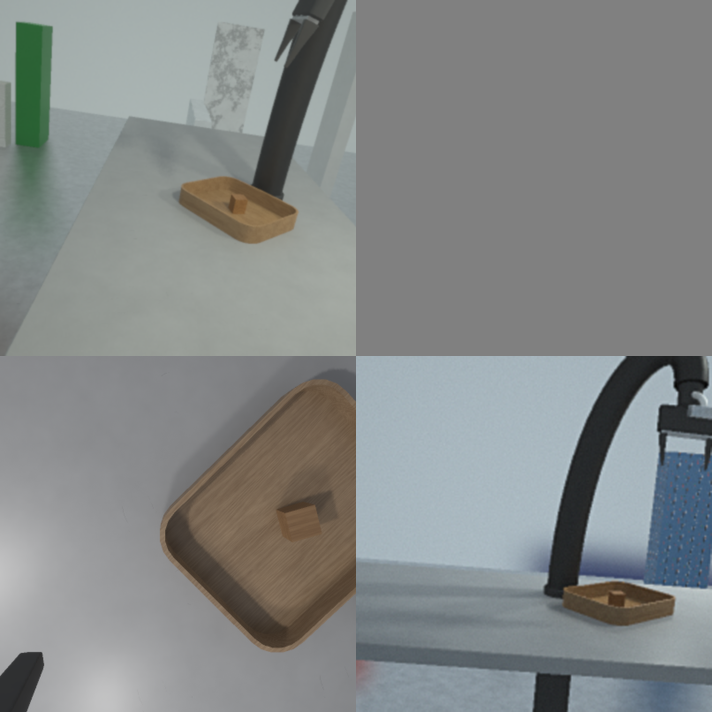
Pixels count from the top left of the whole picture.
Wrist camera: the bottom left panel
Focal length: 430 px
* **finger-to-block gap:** 31.6 centimetres.
